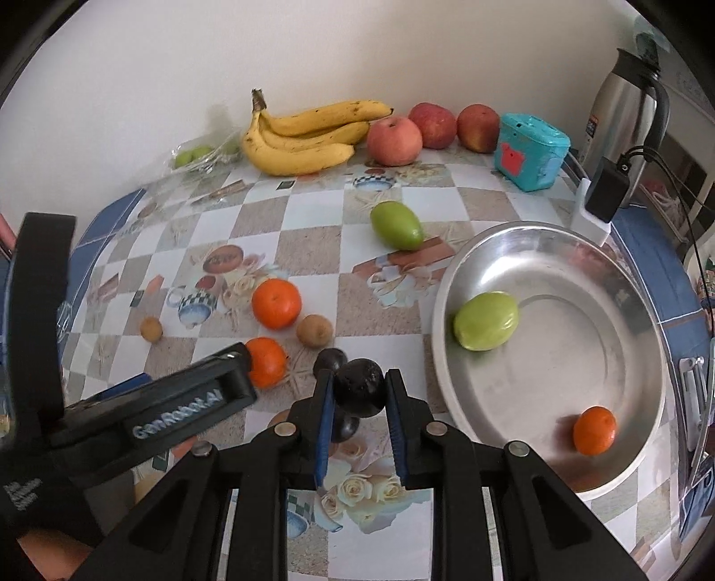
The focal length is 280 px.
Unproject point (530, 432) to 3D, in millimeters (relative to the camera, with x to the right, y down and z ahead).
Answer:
(126, 91, 154)

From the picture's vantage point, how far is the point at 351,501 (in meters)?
0.15

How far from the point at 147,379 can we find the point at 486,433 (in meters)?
0.26

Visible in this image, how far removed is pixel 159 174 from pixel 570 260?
66.9 cm

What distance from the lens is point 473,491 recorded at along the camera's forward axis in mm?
49

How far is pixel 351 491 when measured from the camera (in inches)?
5.96

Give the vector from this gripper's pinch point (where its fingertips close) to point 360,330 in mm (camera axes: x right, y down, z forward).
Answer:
(3, -18, 84)

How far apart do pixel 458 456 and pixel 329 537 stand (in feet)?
0.47

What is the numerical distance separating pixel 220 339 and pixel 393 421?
191mm

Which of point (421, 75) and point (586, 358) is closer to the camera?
point (586, 358)

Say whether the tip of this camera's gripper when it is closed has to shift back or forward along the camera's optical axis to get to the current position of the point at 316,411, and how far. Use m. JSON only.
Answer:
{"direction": "back", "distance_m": 0.044}

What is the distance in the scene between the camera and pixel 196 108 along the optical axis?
0.35 m

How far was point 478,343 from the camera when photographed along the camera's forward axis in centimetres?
17.0

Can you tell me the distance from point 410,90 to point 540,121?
22.0 cm

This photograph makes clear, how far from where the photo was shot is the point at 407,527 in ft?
0.44

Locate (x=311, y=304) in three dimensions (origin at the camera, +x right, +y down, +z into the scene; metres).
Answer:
(-0.038, -0.003, 0.232)

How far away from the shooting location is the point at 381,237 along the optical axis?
0.24 m

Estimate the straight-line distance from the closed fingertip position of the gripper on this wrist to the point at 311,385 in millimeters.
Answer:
78

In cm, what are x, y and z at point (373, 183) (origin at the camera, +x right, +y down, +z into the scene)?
(2.1, -15.0, 30.8)

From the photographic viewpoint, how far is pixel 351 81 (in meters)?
0.33

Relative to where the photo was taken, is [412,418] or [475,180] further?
[475,180]

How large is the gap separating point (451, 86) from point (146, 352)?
1.879 ft

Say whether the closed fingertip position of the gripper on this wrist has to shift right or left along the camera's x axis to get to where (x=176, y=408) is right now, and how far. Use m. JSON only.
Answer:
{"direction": "left", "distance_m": 0.066}

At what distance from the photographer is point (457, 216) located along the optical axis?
0.875ft

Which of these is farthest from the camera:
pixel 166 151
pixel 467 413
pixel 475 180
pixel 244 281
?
pixel 166 151

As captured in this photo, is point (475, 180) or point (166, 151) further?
point (166, 151)

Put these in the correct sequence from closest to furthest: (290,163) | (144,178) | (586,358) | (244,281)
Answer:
(586,358) < (244,281) < (290,163) < (144,178)
